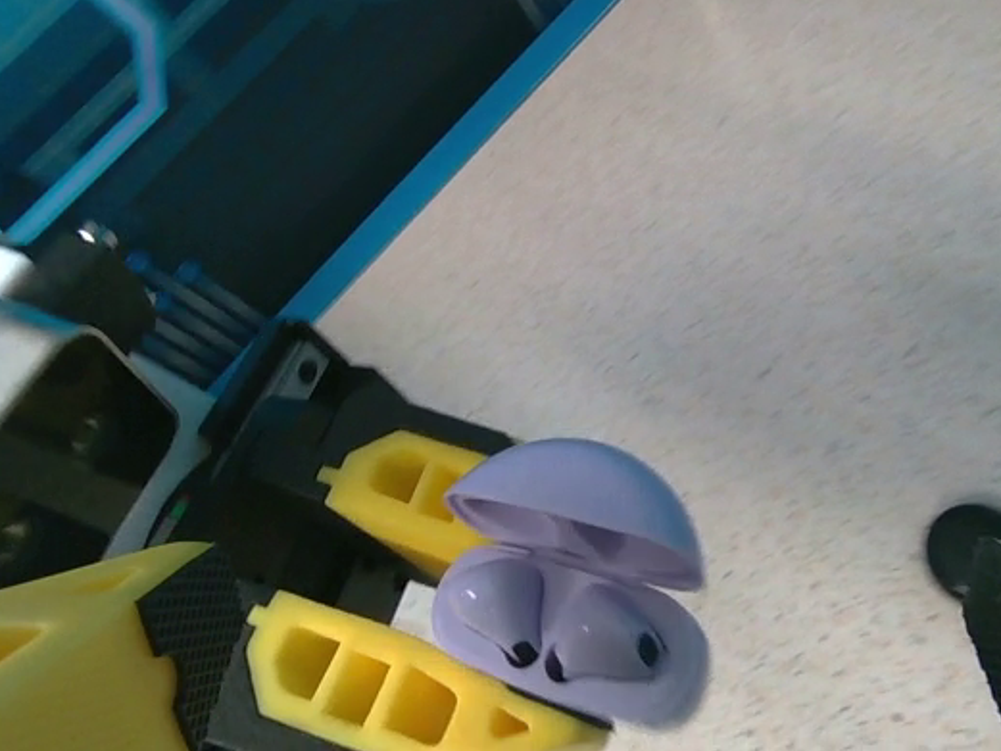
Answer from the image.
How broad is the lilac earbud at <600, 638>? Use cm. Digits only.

1.7

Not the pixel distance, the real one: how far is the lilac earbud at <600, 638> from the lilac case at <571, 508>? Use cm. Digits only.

2.0

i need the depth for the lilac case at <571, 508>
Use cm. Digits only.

11.7

